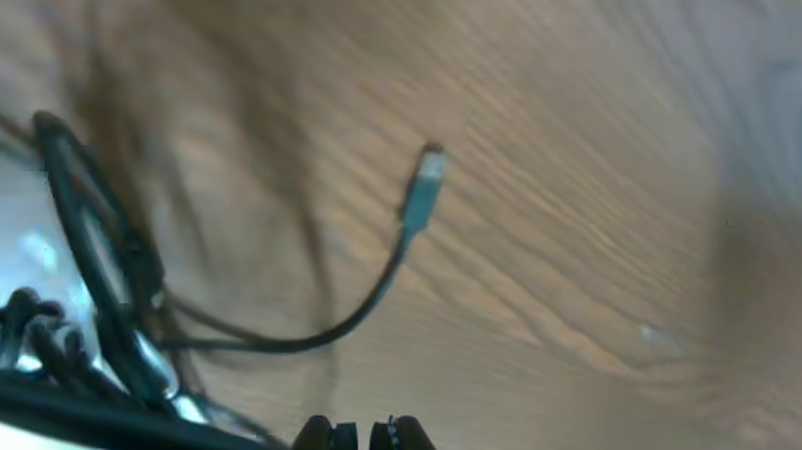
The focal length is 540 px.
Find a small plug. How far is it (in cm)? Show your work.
Position in the image: (424, 185)
Endpoints: (409, 232), (439, 143)
Apparent size = sqrt((439 - 409)^2 + (232 - 143)^2) = 94 px
Actual size: about 4.9 cm
Distance from the camera = focal length * actual size / apparent size = 540 * 4.9 / 94 = 28.1 cm
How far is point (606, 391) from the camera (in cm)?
42.6
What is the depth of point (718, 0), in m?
0.353
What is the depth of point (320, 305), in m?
0.272
